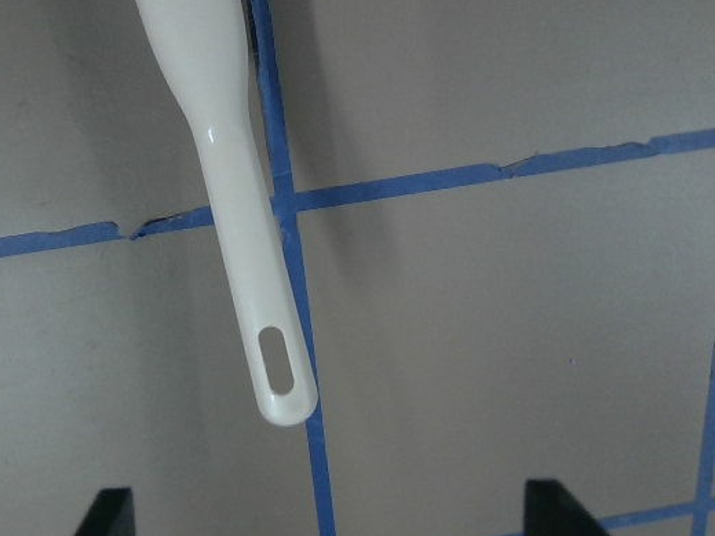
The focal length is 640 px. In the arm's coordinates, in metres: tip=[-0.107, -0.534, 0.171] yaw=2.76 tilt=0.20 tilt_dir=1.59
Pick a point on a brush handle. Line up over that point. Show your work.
Brush handle: pixel (247, 280)
Spot straight below the gripper: (290, 348)
Error right in the picture ≈ -0.016 m
Error up in the picture ≈ 0.028 m
Picture right, in the arm's axes = (cos(yaw), sin(yaw)) = (cos(2.76), sin(2.76)) = (-0.928, 0.372)
Picture up, in the arm's axes = (-sin(yaw), cos(yaw)) = (-0.372, -0.928)
Move = error right × picture right + error up × picture up = -0.016 × (-0.928, 0.372) + 0.028 × (-0.372, -0.928) = (0.004, -0.032) m
Target = tip + move = (-0.107, -0.534) + (0.004, -0.032) = (-0.103, -0.566) m
Distance to move = √(0.004² + (-0.032)²) = 0.032 m
Lined up before the move (within 0.02 m)? 0.032 ≥ 0.02, so no
